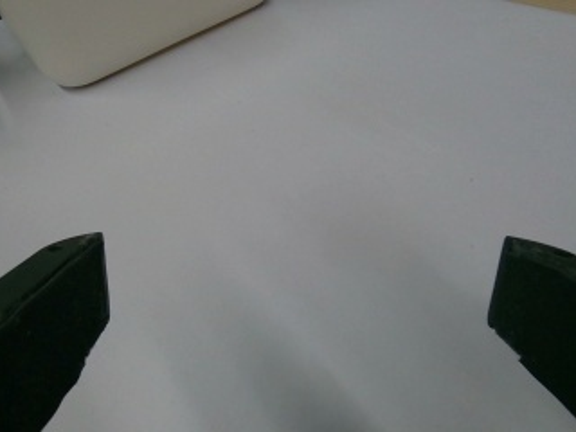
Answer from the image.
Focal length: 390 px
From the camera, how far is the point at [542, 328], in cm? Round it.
approximately 8 centimeters
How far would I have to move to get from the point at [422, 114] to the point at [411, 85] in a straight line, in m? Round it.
approximately 0.04 meters
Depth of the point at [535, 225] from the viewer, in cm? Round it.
approximately 19 centimeters
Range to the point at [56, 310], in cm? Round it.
approximately 7 centimeters
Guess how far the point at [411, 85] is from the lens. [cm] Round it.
approximately 28 centimeters
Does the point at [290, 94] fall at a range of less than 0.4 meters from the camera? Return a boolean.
true
